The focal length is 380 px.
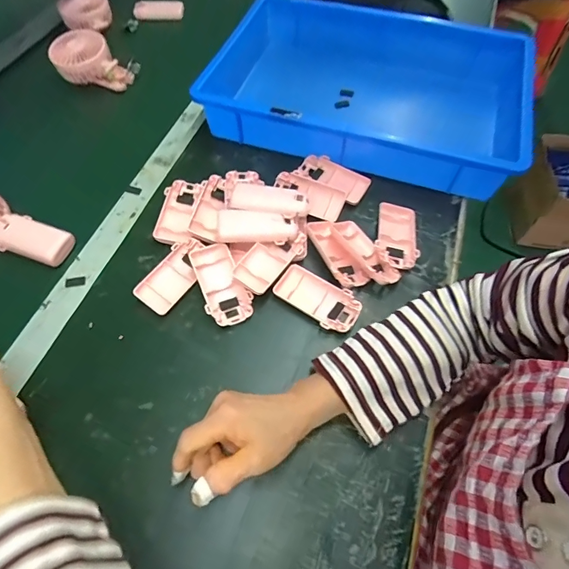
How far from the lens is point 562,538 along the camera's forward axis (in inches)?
8.30

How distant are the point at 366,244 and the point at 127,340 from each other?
0.30m

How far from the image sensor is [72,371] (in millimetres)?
400

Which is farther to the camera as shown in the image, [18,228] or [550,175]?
[550,175]

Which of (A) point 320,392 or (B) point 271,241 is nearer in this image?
(A) point 320,392

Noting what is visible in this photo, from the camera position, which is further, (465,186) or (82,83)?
(82,83)

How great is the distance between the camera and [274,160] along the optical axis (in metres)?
0.55

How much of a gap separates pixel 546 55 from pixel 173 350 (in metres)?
1.92

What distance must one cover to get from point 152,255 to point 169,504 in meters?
0.27

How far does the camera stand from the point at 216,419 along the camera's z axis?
31.3 cm

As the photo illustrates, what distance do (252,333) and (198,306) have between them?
7.1 centimetres

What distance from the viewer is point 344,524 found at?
1.116 feet

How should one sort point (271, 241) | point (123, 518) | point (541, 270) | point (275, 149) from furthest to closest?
point (275, 149), point (271, 241), point (123, 518), point (541, 270)

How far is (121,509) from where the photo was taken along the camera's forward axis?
13.43 inches

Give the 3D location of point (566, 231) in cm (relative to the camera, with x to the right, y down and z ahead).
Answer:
(87.0, -16.6, 115.3)

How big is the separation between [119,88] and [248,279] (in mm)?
452

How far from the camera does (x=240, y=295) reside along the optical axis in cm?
43.1

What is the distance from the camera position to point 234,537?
33.5 cm

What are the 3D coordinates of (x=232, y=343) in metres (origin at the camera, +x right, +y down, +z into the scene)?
(-0.056, 0.063, 0.414)

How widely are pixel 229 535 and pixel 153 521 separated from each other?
67 millimetres

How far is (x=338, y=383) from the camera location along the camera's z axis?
349 mm

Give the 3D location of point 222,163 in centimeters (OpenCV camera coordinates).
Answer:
(-9.0, -17.8, 54.2)

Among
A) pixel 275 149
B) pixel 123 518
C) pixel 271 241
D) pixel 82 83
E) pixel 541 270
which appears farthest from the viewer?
pixel 82 83
